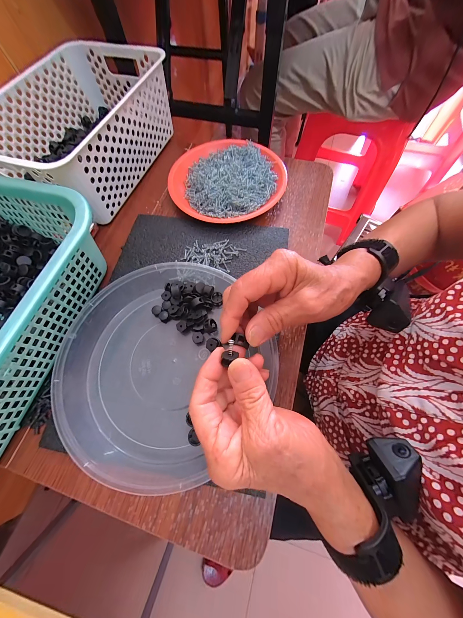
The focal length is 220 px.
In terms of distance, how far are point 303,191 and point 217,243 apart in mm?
176

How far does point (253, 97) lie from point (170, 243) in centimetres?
54.9

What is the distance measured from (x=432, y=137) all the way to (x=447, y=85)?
101.9cm

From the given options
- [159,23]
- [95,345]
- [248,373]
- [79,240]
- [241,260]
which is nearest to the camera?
[248,373]

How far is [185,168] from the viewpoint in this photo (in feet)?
1.259

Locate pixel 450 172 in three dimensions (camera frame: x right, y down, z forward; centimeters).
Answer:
(101.9, -63.5, 101.1)

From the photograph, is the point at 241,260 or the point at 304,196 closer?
the point at 241,260

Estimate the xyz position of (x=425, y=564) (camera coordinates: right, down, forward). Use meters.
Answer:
(0.154, 0.203, 0.173)

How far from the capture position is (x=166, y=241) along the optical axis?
33.7cm

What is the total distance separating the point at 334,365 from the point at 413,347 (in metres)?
0.106

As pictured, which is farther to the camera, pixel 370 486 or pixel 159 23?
pixel 159 23

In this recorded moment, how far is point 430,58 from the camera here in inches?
17.05

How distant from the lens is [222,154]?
1.249 ft

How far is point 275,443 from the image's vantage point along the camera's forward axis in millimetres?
134

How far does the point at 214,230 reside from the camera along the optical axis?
1.119ft

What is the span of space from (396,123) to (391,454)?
77.1 centimetres

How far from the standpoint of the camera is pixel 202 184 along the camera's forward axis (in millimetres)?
354

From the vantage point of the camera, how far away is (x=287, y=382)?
0.839 feet

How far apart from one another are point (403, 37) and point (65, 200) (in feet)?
2.378

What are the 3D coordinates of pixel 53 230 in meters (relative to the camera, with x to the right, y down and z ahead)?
(-0.255, -0.113, 0.307)

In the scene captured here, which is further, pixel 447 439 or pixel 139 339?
pixel 139 339

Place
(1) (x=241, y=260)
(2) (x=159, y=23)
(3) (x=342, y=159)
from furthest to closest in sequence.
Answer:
(3) (x=342, y=159) > (2) (x=159, y=23) > (1) (x=241, y=260)

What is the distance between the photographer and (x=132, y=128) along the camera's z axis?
13.01 inches
